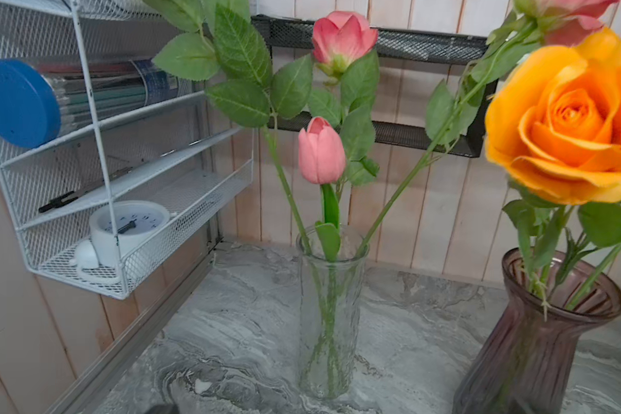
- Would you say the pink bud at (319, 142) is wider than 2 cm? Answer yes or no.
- yes
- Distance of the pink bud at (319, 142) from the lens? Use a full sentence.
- The distance between the camera and the pink bud at (319, 142) comes out to 24.8 cm.
